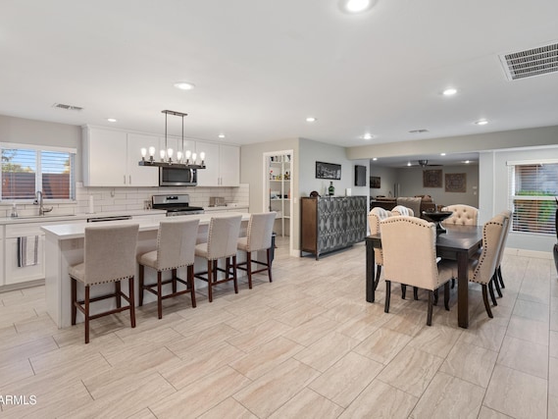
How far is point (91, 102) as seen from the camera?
12.1ft

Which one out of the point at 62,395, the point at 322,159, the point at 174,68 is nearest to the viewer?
the point at 62,395

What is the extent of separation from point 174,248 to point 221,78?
1.73m

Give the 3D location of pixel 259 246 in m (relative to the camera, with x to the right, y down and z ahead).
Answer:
(-0.26, 0.50, 4.17)

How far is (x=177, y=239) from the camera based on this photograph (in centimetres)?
317

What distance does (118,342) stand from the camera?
2.66m

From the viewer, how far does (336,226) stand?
6307mm

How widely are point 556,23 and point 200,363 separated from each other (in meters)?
3.30

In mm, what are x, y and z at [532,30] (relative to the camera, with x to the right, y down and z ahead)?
(1653, -1161, 2016)

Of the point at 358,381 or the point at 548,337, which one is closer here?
the point at 358,381

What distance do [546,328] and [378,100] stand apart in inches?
111

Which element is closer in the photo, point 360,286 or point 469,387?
point 469,387

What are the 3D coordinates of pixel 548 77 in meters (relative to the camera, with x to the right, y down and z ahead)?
(2.44, -1.20, 2.80)

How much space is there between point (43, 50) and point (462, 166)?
511 inches

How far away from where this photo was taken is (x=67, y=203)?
16.3 ft

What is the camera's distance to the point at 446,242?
3230 millimetres

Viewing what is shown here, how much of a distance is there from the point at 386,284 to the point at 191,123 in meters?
3.62

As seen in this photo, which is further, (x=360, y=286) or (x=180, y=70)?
(x=360, y=286)

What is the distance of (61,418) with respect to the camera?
5.82ft

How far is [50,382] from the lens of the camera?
83.2 inches

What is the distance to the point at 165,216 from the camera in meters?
5.53

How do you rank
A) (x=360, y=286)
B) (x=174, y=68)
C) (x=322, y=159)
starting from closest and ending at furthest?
(x=174, y=68) → (x=360, y=286) → (x=322, y=159)

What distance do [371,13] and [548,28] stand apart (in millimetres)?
1203
